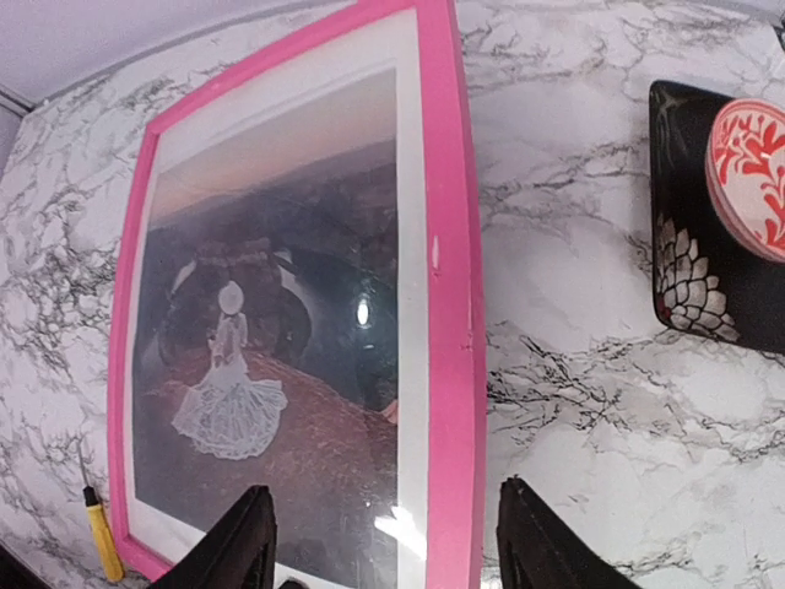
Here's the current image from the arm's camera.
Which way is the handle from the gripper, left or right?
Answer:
Left
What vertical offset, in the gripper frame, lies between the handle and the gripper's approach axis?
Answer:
Down: 28.5 cm
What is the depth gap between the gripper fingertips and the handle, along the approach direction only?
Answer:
8.7 cm
